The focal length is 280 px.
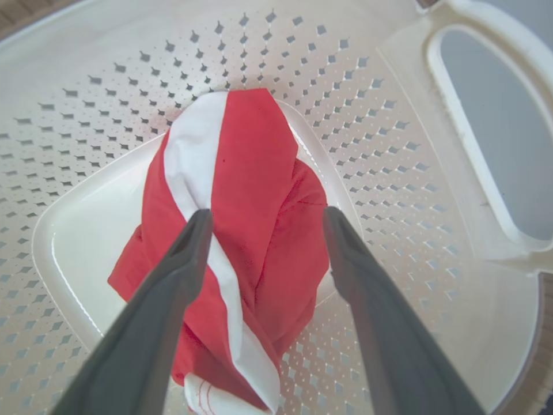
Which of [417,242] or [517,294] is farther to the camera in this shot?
[417,242]

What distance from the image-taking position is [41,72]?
0.111 meters

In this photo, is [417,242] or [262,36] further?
[417,242]

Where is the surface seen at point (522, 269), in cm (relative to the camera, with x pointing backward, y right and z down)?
(-13.3, 11.7, 2.9)

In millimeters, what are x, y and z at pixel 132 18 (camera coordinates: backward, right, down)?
(-106, -56, -73)

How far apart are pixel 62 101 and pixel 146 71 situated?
42 mm

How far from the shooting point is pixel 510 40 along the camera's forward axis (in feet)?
0.314

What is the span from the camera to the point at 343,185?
0.251 meters

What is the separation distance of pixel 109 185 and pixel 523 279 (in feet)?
0.927

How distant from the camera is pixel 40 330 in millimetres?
194

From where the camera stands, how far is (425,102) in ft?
0.464

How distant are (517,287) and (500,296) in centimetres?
1.1

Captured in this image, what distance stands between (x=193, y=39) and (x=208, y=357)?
15.6cm

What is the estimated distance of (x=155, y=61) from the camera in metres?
0.137

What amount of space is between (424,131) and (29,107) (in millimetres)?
195

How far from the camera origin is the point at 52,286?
0.215 metres

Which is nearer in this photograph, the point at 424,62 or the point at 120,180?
the point at 424,62

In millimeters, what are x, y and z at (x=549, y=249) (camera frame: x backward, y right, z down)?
(-119, 117, 18)

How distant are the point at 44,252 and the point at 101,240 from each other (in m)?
0.040

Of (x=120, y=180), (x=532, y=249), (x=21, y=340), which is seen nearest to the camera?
(x=532, y=249)

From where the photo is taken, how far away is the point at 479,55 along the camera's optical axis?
0.262 m

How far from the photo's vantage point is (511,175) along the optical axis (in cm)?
27.9

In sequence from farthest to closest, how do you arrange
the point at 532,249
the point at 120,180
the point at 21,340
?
the point at 120,180 > the point at 21,340 > the point at 532,249
